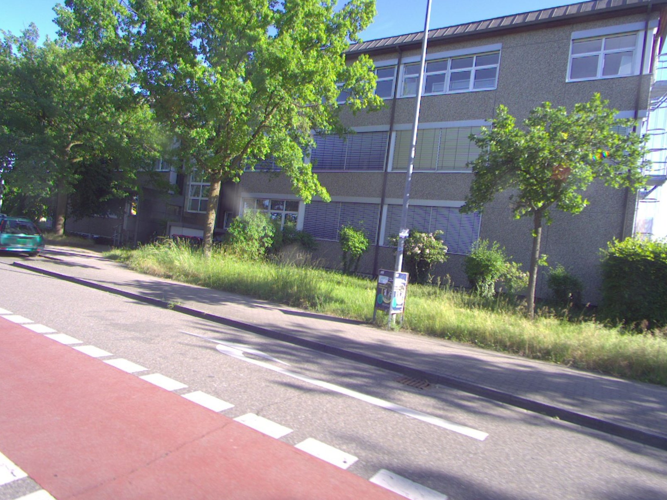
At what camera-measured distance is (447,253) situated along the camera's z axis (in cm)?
1970

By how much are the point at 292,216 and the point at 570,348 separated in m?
23.4

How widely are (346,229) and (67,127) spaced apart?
17.0 m

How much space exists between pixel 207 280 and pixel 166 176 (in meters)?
16.3

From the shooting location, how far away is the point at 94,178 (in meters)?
28.2

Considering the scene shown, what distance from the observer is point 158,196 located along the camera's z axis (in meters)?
27.9

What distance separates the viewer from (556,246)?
17308 millimetres

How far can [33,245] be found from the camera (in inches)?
609

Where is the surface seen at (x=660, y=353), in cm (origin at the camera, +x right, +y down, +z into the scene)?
(575, 174, 709)

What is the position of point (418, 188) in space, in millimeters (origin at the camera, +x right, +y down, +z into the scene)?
(4276, -2969, 20696)

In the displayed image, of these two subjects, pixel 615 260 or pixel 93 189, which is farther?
pixel 93 189

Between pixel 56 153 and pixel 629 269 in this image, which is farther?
pixel 56 153

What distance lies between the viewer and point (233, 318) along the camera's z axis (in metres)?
8.40

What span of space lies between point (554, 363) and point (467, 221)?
12.4 m

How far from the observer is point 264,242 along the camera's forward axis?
18852 millimetres

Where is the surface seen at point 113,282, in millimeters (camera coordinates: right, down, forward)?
(-6166, 886, 11609)

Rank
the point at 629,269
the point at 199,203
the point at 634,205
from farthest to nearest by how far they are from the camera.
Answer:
the point at 199,203 → the point at 634,205 → the point at 629,269

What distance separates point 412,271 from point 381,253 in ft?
12.3

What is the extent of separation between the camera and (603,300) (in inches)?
532

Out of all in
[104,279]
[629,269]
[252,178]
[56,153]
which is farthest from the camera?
[252,178]

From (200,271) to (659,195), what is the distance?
61.3ft

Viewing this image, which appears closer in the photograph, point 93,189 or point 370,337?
point 370,337

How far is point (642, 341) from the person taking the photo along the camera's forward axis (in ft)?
28.6
